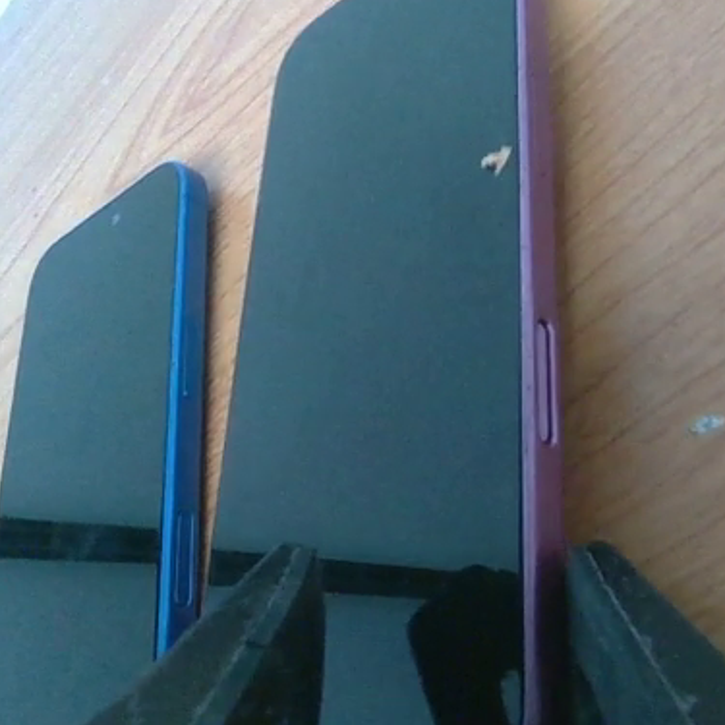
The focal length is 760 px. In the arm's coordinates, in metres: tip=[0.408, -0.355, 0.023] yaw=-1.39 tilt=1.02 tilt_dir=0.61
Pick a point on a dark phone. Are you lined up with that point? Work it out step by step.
Dark phone: pixel (391, 437)
Going straight down, the gripper lands at: (457, 592)
Offset right in the image ≈ -0.012 m
Offset up in the image ≈ 0.023 m
Image right, in the arm's axes = (cos(yaw), sin(yaw)) = (cos(-1.39), sin(-1.39)) = (0.180, -0.984)
Image up, in the arm's axes = (-sin(yaw), cos(yaw)) = (0.984, 0.180)
Move = offset right × image right + offset up × image up = -0.012 × (0.180, -0.984) + 0.023 × (0.984, 0.180) = (0.020, 0.016) m
New position = tip + move = (0.408, -0.355) + (0.020, 0.016) = (0.428, -0.339) m
Length of the move = √(0.020² + 0.016²) = 0.026 m
Lined up (within 0.02 m)? 0.026 ≥ 0.02, so no
